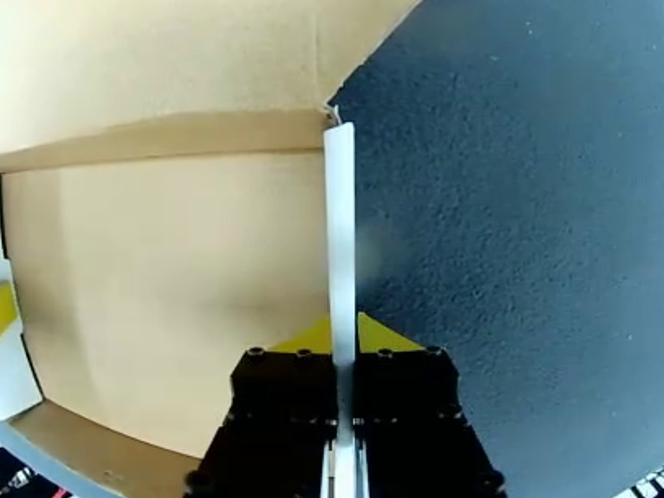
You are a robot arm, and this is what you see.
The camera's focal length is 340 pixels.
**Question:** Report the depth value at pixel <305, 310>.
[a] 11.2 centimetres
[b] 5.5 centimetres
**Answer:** a

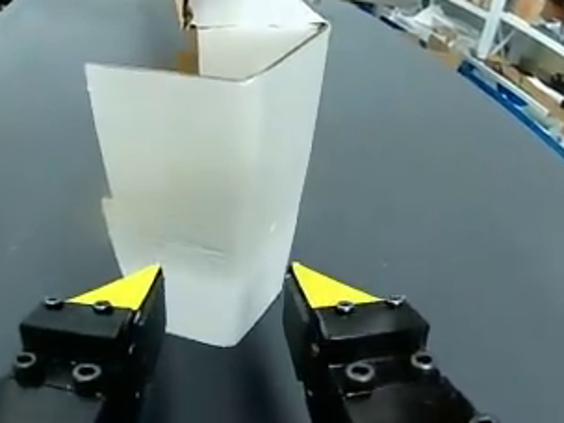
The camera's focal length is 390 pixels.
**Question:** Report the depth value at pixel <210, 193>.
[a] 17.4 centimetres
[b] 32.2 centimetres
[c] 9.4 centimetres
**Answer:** c

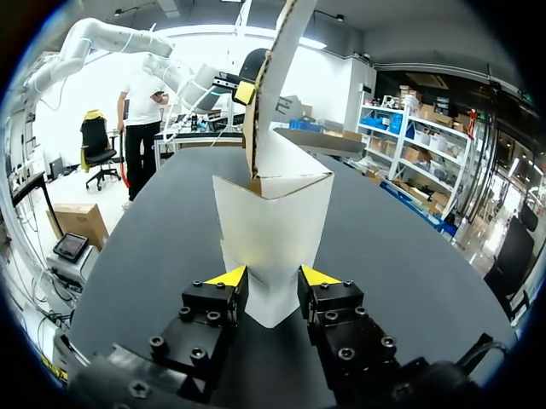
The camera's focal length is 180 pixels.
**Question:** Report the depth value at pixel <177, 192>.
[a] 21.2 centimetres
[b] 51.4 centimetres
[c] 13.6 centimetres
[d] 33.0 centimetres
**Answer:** d

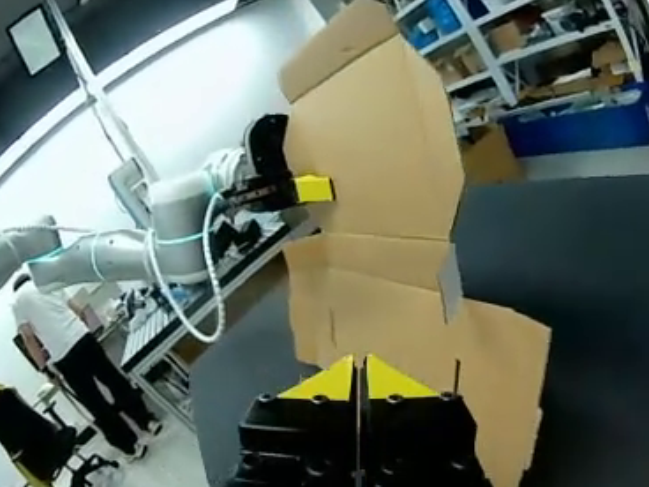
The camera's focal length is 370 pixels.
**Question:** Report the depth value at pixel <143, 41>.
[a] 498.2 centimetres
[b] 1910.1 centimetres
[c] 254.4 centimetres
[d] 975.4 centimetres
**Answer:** c

